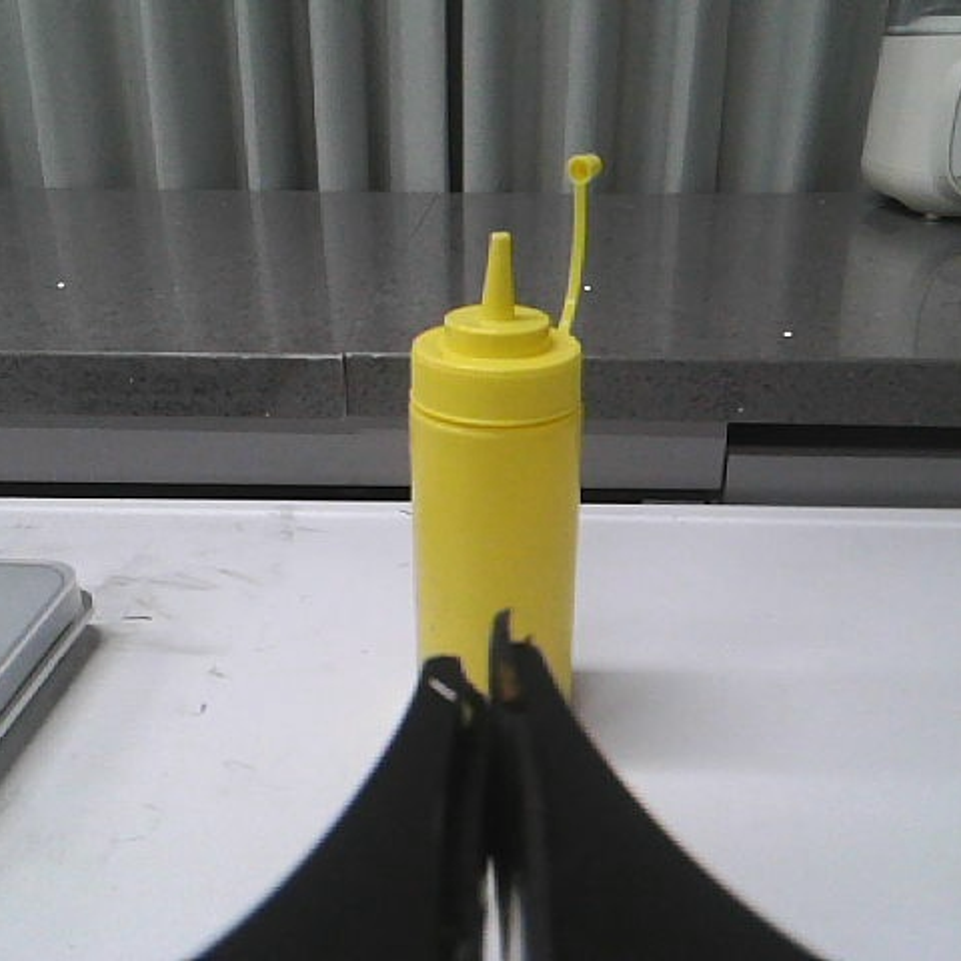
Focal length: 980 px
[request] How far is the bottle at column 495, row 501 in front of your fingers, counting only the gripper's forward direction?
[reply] It's 211 mm.
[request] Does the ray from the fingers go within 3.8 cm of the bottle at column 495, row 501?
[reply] Nope
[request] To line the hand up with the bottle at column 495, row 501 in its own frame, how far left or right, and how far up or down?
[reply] It's 5 mm to the right and 61 mm down.
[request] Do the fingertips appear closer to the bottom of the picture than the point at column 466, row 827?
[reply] Nope.
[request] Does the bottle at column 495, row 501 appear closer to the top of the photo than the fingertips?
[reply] Yep.
